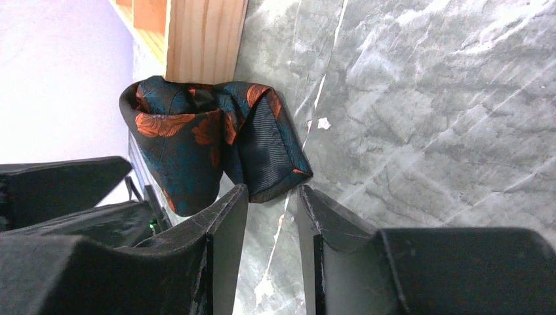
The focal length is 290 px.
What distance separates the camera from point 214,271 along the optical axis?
8.3cm

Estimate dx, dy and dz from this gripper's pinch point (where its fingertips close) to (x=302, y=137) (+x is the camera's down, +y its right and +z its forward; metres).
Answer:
(-0.029, 0.016, 0.004)

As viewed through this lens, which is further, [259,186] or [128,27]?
[128,27]

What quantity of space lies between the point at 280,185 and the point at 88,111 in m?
0.563

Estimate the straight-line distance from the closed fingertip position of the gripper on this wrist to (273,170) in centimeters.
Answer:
1.8

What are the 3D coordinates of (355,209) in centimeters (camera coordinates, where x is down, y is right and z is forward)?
(2.4, 3.2, 12.7)

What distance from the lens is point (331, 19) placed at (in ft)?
0.424

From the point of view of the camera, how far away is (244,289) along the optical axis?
22.8 centimetres

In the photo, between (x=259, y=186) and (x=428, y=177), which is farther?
(x=259, y=186)

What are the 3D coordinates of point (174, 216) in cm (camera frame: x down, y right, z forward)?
(8.3, -14.8, 38.6)

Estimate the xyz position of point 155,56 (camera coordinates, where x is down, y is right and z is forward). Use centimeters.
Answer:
(-7.0, -9.0, 20.1)

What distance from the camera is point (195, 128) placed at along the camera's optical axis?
0.539 ft

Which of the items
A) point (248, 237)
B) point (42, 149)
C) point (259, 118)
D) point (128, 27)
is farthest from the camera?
point (42, 149)

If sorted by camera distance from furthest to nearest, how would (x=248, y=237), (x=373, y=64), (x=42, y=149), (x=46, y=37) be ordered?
(x=42, y=149) > (x=46, y=37) > (x=248, y=237) > (x=373, y=64)

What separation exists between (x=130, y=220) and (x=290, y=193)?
0.086 m

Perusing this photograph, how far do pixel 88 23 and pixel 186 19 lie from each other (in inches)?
17.75

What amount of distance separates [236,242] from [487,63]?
0.109 metres

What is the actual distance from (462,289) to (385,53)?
98 millimetres

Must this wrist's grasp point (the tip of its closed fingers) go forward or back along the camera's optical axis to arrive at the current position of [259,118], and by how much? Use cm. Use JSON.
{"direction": "forward", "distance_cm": 1.9}

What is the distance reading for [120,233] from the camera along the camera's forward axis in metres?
0.143

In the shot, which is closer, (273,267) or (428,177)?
(428,177)

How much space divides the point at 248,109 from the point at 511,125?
0.422ft

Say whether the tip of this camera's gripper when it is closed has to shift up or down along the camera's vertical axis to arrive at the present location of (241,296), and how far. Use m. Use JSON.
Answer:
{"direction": "down", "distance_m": 0.096}

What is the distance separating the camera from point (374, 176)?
11.8 centimetres

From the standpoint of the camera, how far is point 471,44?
85mm

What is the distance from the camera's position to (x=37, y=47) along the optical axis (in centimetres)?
47.2

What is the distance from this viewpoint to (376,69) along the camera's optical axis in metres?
0.113
